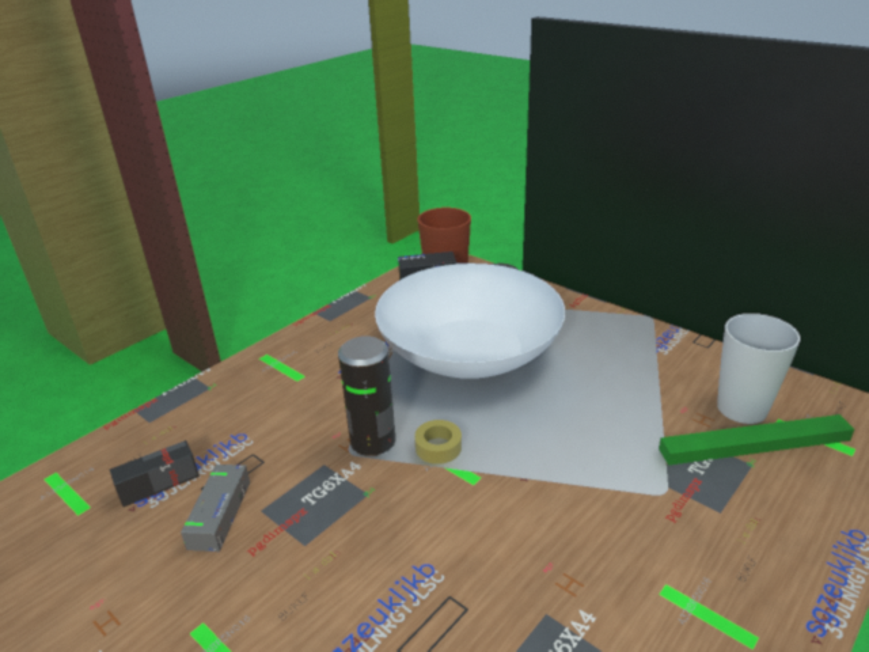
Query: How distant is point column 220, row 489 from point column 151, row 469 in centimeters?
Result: 8
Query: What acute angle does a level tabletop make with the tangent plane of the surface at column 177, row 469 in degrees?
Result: 89
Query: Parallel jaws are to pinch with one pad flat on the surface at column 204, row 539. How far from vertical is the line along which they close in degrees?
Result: 88
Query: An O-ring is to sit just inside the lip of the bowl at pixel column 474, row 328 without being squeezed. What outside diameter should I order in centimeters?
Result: 25
